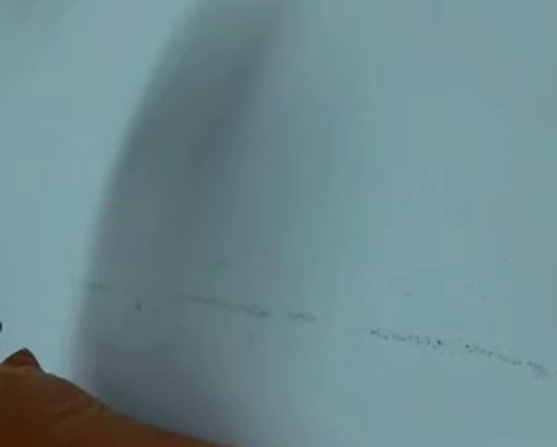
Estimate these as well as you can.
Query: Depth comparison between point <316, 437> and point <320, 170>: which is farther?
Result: point <320, 170>
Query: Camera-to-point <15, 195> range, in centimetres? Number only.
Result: 72.1
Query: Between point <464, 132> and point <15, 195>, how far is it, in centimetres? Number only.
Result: 96.0
